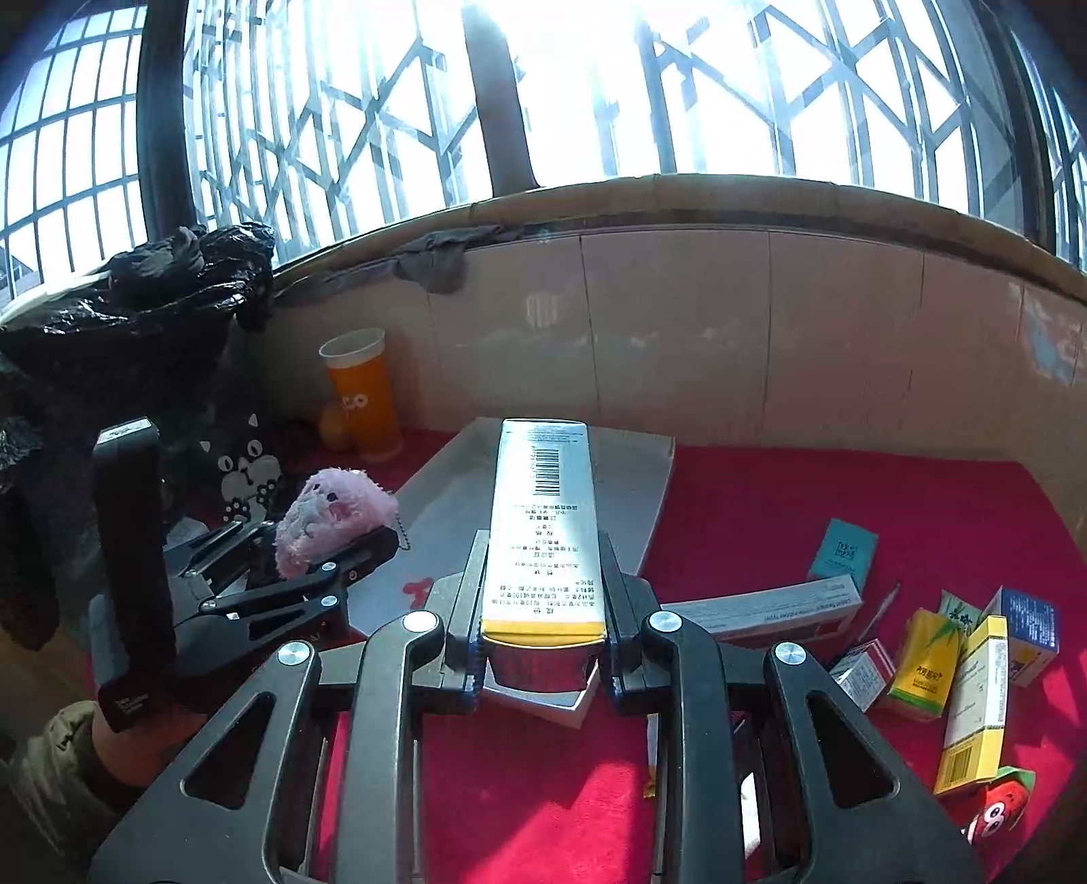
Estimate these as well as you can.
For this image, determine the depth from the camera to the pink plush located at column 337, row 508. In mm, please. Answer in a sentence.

From where the picture was taken, the pink plush located at column 337, row 508 is about 192 mm away.

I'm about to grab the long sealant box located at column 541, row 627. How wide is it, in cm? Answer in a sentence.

The real width of the long sealant box located at column 541, row 627 is roughly 2.3 cm.

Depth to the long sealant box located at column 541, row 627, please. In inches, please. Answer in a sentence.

The long sealant box located at column 541, row 627 lies at roughly 2.9 in from the camera.

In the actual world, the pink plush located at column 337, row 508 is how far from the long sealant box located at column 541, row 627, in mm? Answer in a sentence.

Measured point to point, the pink plush located at column 337, row 508 and the long sealant box located at column 541, row 627 are 156 mm apart.

